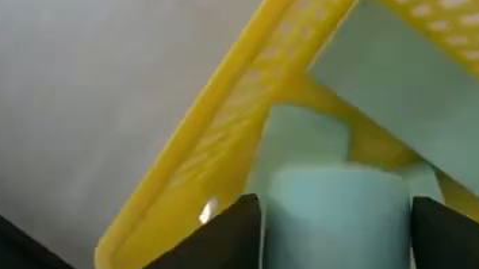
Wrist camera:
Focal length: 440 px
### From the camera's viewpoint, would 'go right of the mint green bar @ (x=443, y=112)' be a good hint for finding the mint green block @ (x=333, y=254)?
no

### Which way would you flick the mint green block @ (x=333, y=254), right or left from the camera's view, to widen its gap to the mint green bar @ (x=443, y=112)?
left

